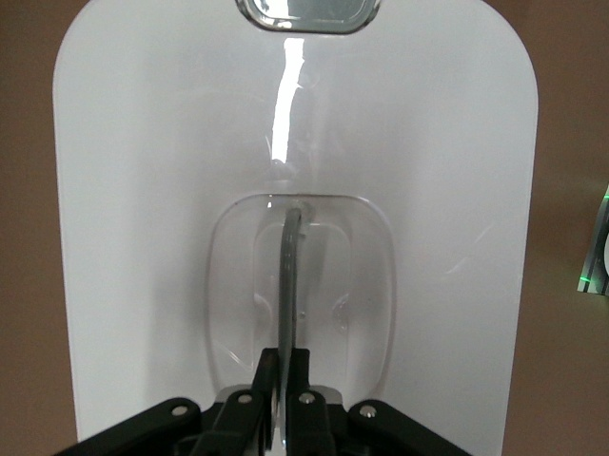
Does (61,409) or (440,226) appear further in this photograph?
(61,409)

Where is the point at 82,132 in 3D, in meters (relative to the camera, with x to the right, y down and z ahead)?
(-0.103, -0.046, 0.167)

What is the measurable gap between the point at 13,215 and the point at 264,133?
1.139ft

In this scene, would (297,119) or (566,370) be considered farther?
(566,370)

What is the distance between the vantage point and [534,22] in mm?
482

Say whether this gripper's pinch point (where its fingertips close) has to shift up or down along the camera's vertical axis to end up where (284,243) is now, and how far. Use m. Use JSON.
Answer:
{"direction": "up", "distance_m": 0.057}

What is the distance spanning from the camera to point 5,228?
1.249ft

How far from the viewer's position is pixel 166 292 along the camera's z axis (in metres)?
0.19

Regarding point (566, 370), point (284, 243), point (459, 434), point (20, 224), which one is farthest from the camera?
point (566, 370)

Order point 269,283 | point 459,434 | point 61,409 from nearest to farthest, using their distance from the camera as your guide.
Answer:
point 269,283, point 459,434, point 61,409

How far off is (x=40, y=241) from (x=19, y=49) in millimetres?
193

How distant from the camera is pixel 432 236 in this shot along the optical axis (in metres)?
0.20

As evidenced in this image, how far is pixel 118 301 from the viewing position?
184mm

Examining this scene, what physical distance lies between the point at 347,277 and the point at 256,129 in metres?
0.09

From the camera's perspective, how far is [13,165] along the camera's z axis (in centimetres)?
37.5

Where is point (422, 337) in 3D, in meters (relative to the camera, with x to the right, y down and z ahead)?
(0.063, 0.059, 0.204)

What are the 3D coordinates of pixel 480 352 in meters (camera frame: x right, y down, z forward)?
(0.099, 0.069, 0.209)

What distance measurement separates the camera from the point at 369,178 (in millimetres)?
192

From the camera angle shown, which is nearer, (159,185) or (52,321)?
(159,185)

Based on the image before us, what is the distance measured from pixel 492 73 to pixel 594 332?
0.59 metres

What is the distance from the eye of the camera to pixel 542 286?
54.7 centimetres

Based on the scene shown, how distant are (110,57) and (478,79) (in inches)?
6.77

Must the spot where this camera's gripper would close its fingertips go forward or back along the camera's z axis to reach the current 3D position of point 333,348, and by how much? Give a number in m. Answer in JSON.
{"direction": "forward", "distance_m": 0.035}

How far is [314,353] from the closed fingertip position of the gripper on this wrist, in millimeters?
36

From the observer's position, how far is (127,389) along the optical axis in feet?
0.62

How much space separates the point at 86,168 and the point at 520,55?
0.21 metres

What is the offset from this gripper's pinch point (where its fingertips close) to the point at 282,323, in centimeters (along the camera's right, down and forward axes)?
(-0.1, -2.1, 0.0)
